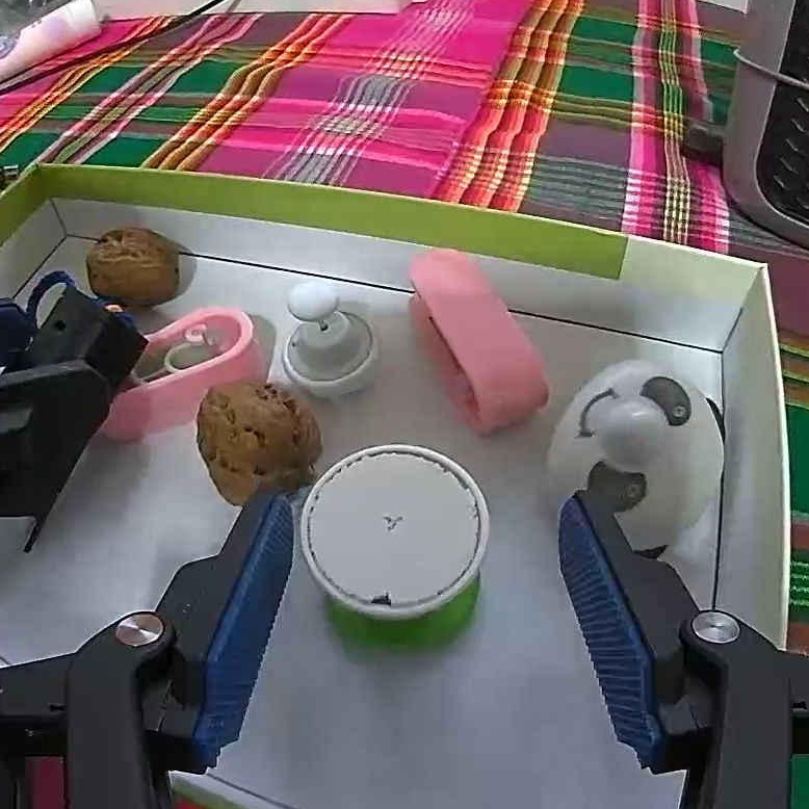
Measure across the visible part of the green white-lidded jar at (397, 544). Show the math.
Real size ≈ 3.3 cm
Opposite edges: (301, 544), (487, 544)
Size in the image = 487 − 301 = 186 px
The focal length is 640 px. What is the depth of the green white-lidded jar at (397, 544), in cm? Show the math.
Depth = focal length × real size / size in the image = 640 × 3.3 / 186 = 11.4 cm
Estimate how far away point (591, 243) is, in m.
0.159
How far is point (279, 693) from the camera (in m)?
0.118
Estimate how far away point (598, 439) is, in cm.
13.0
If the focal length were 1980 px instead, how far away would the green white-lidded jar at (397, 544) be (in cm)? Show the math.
Depth = focal length × real size / size in the image = 1980 × 3.3 / 186 = 35.1 cm
